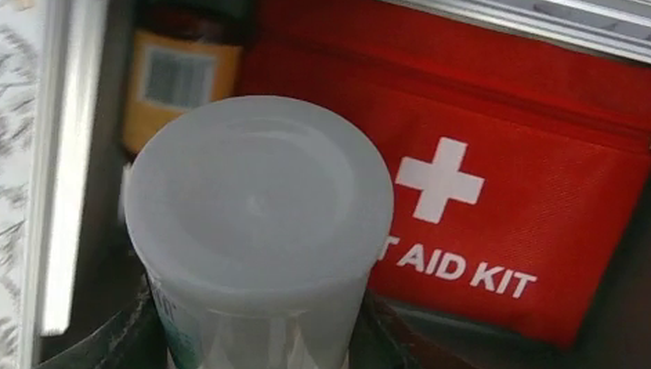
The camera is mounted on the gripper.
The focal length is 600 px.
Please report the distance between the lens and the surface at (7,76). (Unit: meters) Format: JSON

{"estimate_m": 0.274}

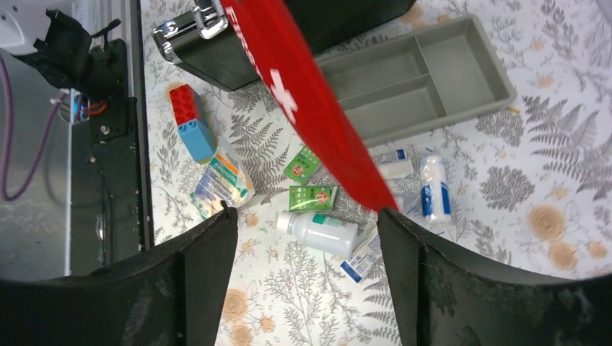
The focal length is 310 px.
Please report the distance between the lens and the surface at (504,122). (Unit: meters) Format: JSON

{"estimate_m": 0.417}

